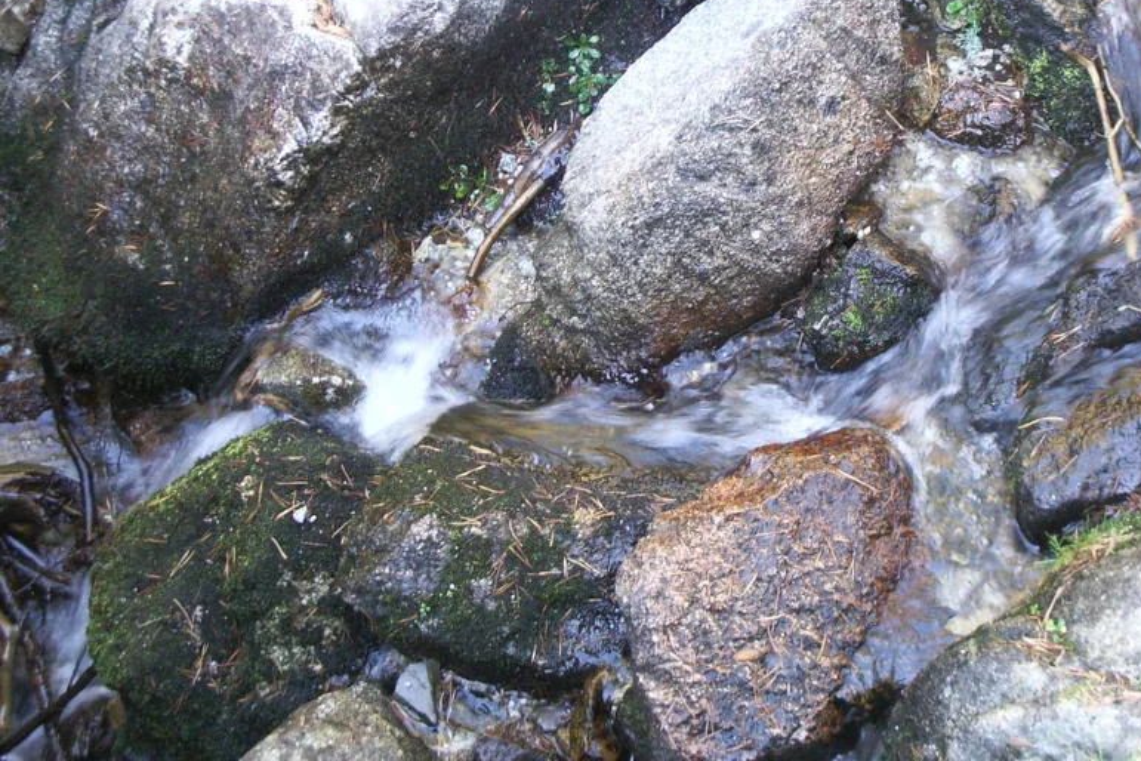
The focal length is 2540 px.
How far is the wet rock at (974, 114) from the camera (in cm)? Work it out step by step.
Edges: (929, 123), (1031, 123)
Real size ≈ 12.6 cm
Apparent size = 1031 − 929 = 102 px
Depth = focal length × real size / apparent size = 2540 × 12.6 / 102 = 313.8 cm
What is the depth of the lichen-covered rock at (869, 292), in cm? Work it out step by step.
Edges: (803, 343), (925, 256)
Real size ≈ 17.8 cm
Apparent size = √((925 − 803)² + (343 − 256)²) = 150 px
Depth = focal length × real size / apparent size = 2540 × 17.8 / 150 = 301.4 cm
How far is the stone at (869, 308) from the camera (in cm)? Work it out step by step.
Edges: (803, 342), (925, 256)
Real size ≈ 17.8 cm
Apparent size = √((925 − 803)² + (342 − 256)²) = 149 px
Depth = focal length × real size / apparent size = 2540 × 17.8 / 149 = 303.4 cm
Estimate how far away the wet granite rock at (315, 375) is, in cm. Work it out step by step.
Edges: (264, 362), (356, 401)
Real size ≈ 10.5 cm
Apparent size = √((356 − 264)² + (401 − 362)²) = 100 px
Depth = focal length × real size / apparent size = 2540 × 10.5 / 100 = 266.7 cm
